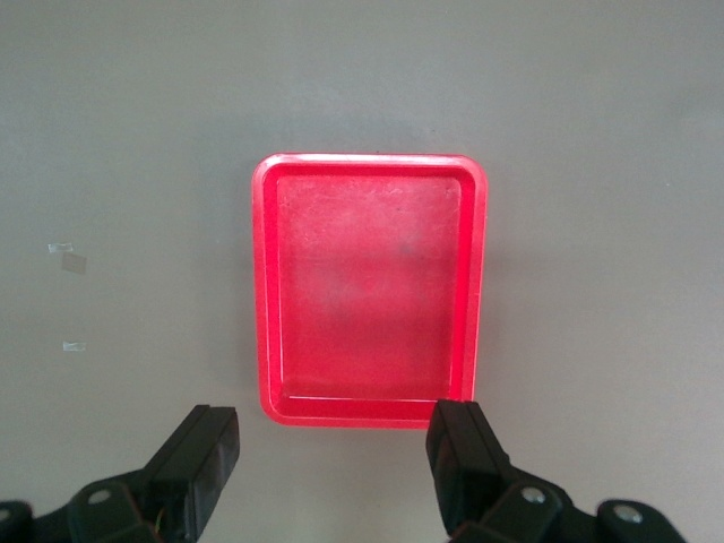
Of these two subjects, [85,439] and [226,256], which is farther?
[85,439]

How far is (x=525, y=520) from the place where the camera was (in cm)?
10.9

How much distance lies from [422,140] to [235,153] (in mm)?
220

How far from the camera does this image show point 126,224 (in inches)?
21.13

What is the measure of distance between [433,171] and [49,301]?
0.513 m

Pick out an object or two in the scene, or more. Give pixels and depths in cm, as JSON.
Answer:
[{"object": "red tray", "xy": [372, 289], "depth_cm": 54.1}]

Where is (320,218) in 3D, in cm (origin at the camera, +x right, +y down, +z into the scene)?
(-5.3, -6.5, 52.6)

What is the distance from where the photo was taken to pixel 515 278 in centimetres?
53.5

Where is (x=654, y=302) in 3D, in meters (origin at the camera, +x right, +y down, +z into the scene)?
(0.357, 0.036, 0.536)

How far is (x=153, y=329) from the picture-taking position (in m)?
0.563

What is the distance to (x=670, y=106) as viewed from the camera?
49.0cm

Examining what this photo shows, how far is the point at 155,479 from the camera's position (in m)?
0.131

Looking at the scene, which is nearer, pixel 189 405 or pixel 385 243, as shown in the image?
pixel 385 243

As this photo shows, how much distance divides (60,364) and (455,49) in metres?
0.635

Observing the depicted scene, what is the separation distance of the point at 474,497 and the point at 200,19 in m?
0.545

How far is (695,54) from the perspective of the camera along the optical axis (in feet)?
1.573

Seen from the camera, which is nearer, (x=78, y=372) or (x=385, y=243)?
(x=385, y=243)

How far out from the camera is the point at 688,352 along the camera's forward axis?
54.7 centimetres
